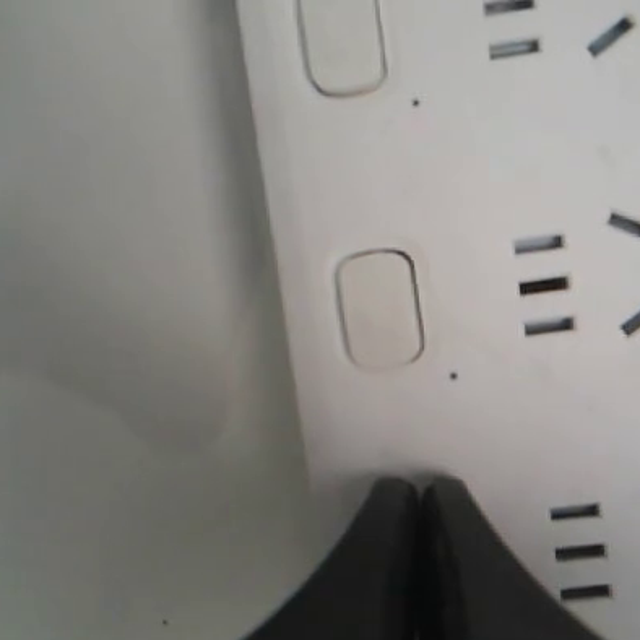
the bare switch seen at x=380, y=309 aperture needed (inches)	0.5
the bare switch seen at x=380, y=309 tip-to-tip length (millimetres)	18
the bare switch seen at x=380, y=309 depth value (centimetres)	12.1
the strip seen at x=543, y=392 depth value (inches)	4.8
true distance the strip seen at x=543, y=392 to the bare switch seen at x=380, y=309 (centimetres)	2.8
